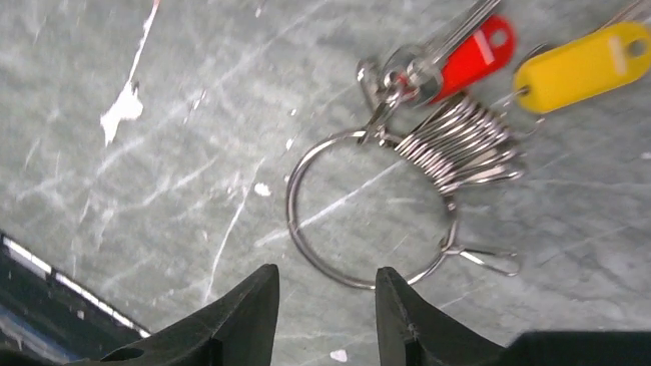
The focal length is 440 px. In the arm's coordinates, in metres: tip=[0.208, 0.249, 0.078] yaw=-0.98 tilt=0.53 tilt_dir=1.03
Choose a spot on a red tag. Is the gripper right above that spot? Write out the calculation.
Red tag: at (482, 55)
Spot straight below the gripper: (368, 203)
Gap right in the image ≈ 0.046 m
Gap up in the image ≈ 0.068 m
Image right, in the arm's axes = (cos(yaw), sin(yaw)) = (cos(-0.98), sin(-0.98)) = (0.557, -0.830)
Image up, in the arm's axes = (-sin(yaw), cos(yaw)) = (0.830, 0.557)
Move = gap right × image right + gap up × image up = 0.046 × (0.557, -0.830) + 0.068 × (0.830, 0.557) = (0.082, 0.000) m
Target = tip + move = (0.208, 0.249) + (0.082, 0.000) = (0.290, 0.249) m
Distance to move = √(0.082² + 0.000²) = 0.082 m
Lined up (within 0.02 m)? 0.082 ≥ 0.02, so no
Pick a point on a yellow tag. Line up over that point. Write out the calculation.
Yellow tag: at (603, 60)
Spot straight below the gripper: (368, 203)
Gap right in the image ≈ 0.089 m
Gap up in the image ≈ 0.067 m
Image right, in the arm's axes = (cos(yaw), sin(yaw)) = (cos(-0.98), sin(-0.98)) = (0.557, -0.830)
Image up, in the arm's axes = (-sin(yaw), cos(yaw)) = (0.830, 0.557)
Move = gap right × image right + gap up × image up = 0.089 × (0.557, -0.830) + 0.067 × (0.830, 0.557) = (0.105, -0.037) m
Target = tip + move = (0.208, 0.249) + (0.105, -0.037) = (0.313, 0.212) m
Distance to move = √(0.105² + (-0.037)²) = 0.111 m
Lined up to begin with (within 0.02 m)? 0.111 ≥ 0.02, so no
